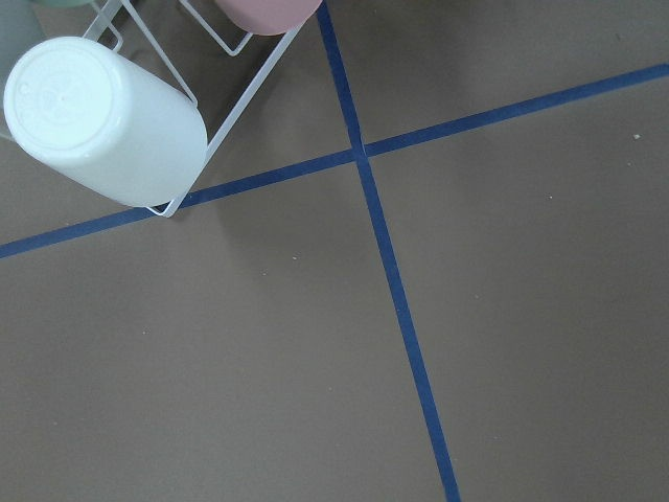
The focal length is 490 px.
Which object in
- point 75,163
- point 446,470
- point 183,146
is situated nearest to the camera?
point 75,163

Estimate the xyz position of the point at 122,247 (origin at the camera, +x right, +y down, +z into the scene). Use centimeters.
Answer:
(-16.1, -0.5, 37.0)

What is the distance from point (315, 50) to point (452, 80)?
0.105 m

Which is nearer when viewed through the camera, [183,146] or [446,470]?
[183,146]

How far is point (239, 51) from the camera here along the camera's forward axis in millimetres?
368

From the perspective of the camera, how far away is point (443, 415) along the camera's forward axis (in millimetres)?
354

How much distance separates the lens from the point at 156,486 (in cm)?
36.3

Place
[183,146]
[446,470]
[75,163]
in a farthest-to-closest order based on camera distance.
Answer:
1. [446,470]
2. [183,146]
3. [75,163]

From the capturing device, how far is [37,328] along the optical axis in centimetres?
37.1

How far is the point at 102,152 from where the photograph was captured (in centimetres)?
21.4

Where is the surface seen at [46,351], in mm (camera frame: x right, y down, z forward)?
(-220, 75, 371)

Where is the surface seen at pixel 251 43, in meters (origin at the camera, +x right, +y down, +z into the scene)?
(-0.063, -0.159, 0.368)

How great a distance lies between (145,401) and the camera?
0.366m

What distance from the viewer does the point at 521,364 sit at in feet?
1.154

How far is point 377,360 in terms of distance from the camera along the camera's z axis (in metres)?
0.357

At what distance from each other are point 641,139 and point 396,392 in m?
0.256

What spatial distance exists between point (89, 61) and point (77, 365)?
249 mm

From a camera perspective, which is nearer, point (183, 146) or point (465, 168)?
point (183, 146)

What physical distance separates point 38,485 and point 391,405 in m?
0.276

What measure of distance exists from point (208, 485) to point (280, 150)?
25.6 centimetres

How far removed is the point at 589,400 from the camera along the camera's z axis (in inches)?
13.73

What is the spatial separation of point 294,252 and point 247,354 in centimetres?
8.3

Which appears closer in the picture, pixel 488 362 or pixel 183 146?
pixel 183 146
